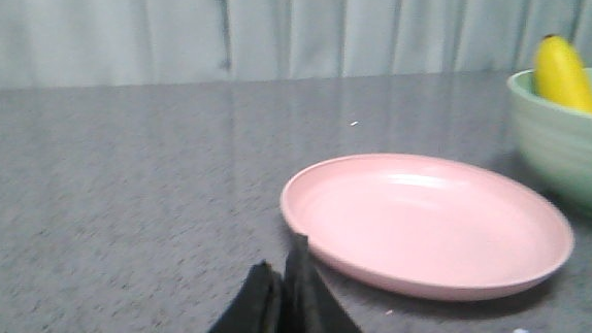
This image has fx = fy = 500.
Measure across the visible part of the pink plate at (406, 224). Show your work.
Real size ≈ 18.4 cm
Opposite edges: (281, 202), (572, 251)
Apparent size = sqrt((572 - 281)^2 + (251 - 202)^2) = 295 px
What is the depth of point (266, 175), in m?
0.461
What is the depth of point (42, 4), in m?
0.674
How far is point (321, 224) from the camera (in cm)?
36.6
